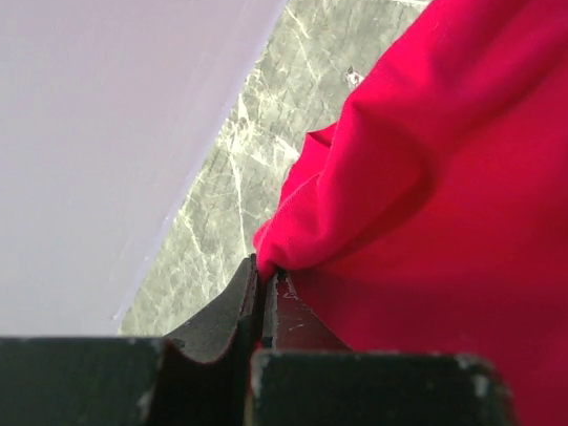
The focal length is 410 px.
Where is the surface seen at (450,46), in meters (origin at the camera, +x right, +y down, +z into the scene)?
(0.049, -0.049, 0.122)

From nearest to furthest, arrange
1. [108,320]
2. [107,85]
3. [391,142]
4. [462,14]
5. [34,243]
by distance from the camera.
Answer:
1. [462,14]
2. [391,142]
3. [107,85]
4. [34,243]
5. [108,320]

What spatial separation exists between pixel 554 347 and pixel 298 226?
9.7cm

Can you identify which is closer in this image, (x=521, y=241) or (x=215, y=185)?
(x=521, y=241)

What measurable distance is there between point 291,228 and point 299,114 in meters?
0.14

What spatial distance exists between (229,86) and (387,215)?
19.5 centimetres

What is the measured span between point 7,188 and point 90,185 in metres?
0.05

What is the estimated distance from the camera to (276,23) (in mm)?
286

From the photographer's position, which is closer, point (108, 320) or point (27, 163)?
point (27, 163)

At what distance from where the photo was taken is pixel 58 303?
0.34 metres

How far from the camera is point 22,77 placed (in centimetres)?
22.7

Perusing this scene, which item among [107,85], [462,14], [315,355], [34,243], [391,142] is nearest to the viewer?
[315,355]

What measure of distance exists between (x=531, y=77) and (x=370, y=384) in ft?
0.42

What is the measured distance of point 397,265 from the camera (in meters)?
0.15

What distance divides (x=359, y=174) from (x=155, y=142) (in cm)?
20.2

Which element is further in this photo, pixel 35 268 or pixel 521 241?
pixel 35 268

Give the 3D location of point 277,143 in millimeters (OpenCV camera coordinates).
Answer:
(-4, -46, 271)

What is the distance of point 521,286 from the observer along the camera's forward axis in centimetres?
14.2

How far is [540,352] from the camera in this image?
0.460 ft

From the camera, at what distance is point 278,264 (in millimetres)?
138

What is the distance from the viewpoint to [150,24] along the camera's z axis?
0.809 feet

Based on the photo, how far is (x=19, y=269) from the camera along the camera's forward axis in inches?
11.82

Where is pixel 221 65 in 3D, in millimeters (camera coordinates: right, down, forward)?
(-44, -103, 289)
